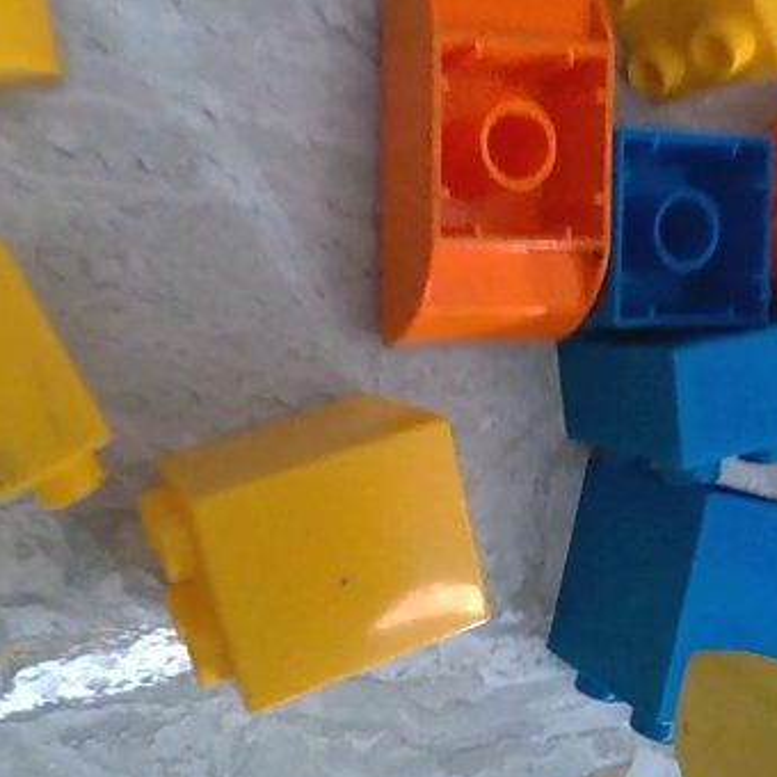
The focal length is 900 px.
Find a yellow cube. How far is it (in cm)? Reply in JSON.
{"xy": [311, 535], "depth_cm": 12.2}
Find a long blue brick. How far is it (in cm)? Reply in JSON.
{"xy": [682, 403], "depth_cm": 14.0}
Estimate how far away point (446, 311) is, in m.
0.14
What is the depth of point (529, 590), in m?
0.17
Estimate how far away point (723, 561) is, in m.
0.14
